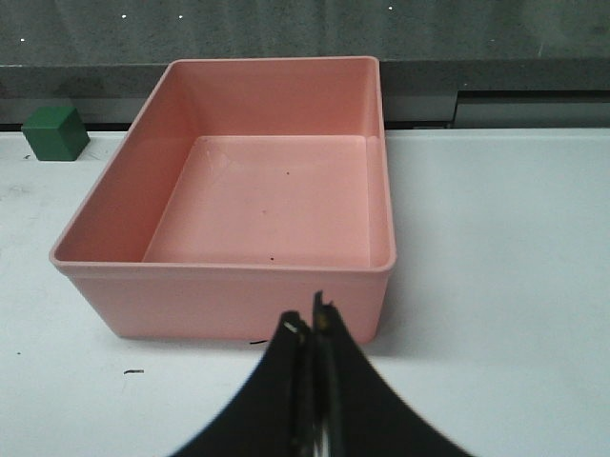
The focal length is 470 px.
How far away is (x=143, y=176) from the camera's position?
0.451 meters

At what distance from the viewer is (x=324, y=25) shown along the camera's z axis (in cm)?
60.8

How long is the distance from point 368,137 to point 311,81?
92 millimetres

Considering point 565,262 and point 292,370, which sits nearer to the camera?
point 292,370

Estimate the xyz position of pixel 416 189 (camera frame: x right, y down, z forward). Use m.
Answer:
(0.123, -0.030, 0.508)

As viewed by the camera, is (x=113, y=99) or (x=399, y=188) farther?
(x=113, y=99)

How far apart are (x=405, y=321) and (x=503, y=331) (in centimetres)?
7.7

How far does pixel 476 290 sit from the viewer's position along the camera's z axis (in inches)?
16.08

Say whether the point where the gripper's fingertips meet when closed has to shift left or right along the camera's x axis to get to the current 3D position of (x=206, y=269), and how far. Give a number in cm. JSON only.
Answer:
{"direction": "left", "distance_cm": 6.6}

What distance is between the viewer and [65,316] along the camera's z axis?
16.19 inches

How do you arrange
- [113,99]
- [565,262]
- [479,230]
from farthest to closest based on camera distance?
1. [113,99]
2. [479,230]
3. [565,262]

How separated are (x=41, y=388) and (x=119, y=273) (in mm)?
128

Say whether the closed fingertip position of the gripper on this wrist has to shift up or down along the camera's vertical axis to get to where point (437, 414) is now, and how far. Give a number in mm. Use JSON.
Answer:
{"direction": "down", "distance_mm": 108}

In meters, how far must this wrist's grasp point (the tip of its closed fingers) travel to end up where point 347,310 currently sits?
0.225

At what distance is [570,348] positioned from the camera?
0.365 metres

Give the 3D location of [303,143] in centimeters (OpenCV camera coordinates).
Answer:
(0.2, -9.1, 57.5)

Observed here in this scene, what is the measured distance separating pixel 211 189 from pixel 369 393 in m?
0.461

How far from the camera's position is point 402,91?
562mm

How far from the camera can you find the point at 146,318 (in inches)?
14.34

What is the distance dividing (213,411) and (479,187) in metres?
0.348

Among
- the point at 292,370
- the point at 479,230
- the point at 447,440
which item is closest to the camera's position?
the point at 447,440

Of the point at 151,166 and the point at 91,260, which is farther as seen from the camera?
the point at 151,166

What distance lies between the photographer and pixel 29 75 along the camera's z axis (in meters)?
0.595

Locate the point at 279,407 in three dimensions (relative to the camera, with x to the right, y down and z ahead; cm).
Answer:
(-0.3, 3.0, 7.3)

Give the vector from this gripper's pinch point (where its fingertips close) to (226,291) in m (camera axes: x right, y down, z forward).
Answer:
(-0.056, 0.020, 0.212)

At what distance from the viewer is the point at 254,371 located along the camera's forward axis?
85mm

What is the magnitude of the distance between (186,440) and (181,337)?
0.263 ft
